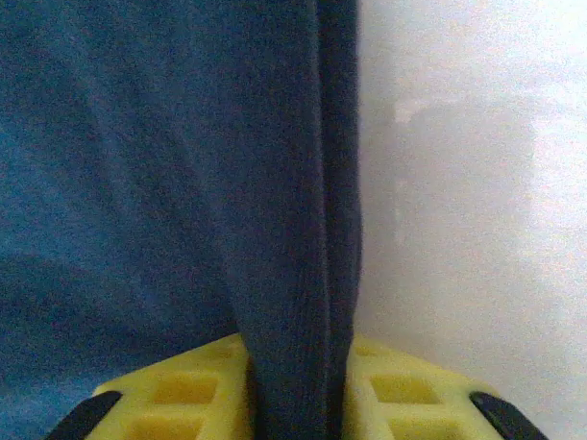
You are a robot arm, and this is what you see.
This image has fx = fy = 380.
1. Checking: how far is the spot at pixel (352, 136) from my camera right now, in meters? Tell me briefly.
Measured from the camera, the spot at pixel (352, 136) is 0.084 m away.
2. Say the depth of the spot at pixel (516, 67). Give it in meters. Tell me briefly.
Measured from the camera, the spot at pixel (516, 67) is 0.073 m away.
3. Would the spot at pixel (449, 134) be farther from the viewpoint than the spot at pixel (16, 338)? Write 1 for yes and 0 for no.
0
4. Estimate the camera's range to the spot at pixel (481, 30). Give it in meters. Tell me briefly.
Looking through the camera, the spot at pixel (481, 30) is about 0.074 m away.
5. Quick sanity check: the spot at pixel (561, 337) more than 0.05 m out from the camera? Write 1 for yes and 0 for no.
1
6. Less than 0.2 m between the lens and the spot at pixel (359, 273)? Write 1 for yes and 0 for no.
1
